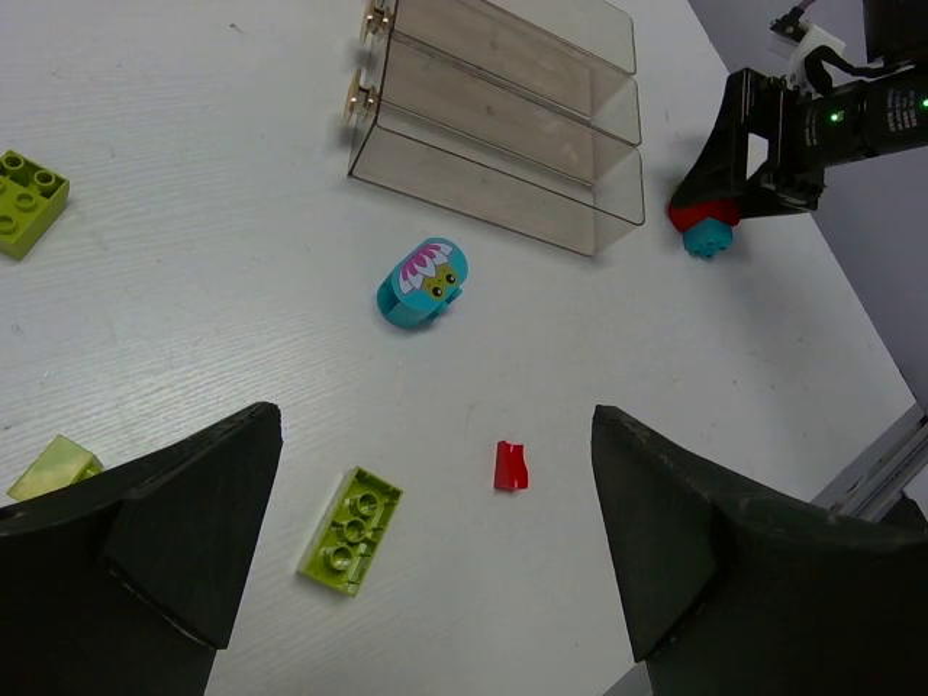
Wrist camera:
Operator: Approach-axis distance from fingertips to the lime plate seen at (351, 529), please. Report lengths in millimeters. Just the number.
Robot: 45
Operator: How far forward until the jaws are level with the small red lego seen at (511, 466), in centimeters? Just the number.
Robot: 10.3
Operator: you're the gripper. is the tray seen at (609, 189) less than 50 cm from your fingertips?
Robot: Yes
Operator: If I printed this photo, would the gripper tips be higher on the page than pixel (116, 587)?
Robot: Yes
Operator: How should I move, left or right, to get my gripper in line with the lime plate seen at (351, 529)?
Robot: left
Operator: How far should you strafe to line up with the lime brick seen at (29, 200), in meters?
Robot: left by 0.221
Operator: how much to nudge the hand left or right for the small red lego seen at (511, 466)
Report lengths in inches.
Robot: right by 1.7
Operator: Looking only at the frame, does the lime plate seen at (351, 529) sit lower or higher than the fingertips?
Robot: Lower
